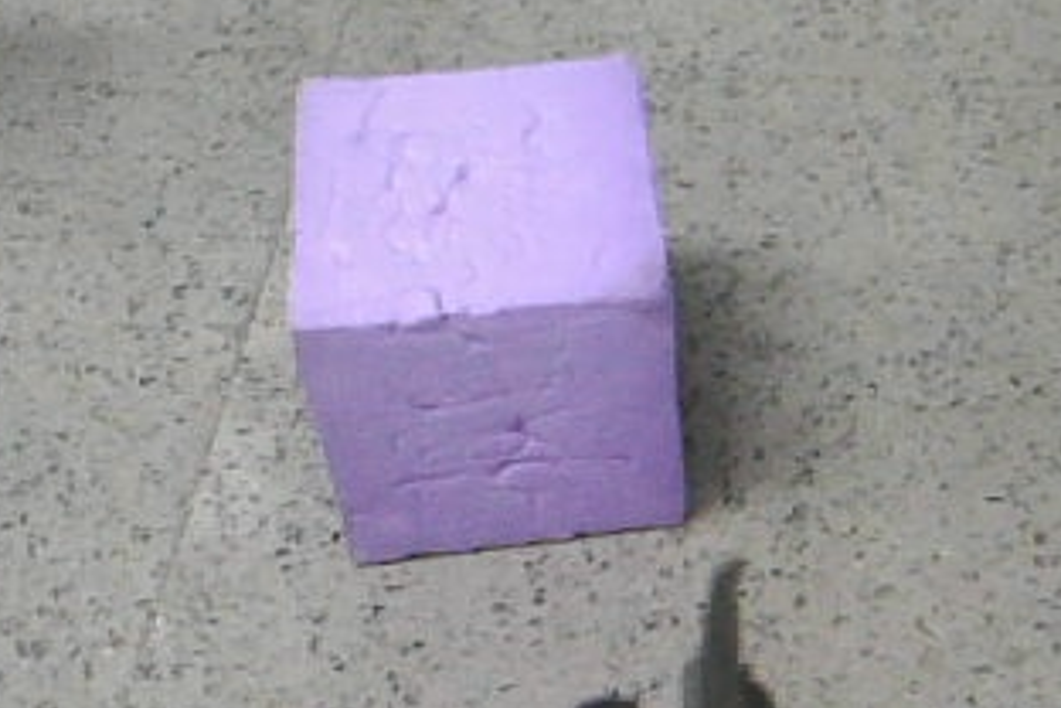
Query: I want to know how far the purple cube is from the camera.
Result: 0.258 m
Query: What length does the purple cube have?
Result: 0.081 m
Query: What's the minimum gripper opening that fits around the purple cube?
Result: 0.056 m
